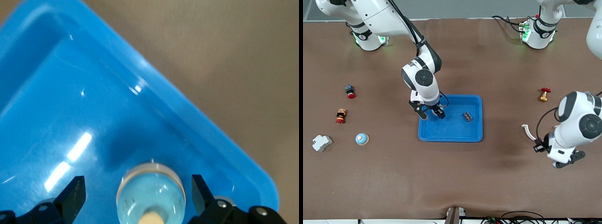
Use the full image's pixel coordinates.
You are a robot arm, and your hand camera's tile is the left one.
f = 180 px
need to line up on the blue bell near (151,193), how much each way -> 1.1 cm right / 0.4 cm down
